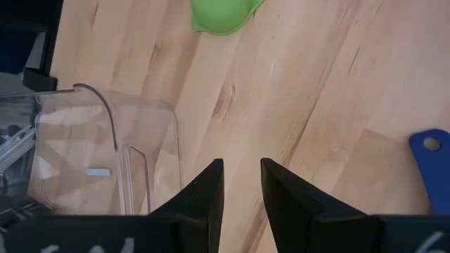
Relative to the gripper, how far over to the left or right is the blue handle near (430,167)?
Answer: right: 16 centimeters
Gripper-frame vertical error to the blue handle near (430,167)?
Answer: down: 4 centimeters
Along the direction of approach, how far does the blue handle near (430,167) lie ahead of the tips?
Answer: 6 centimeters
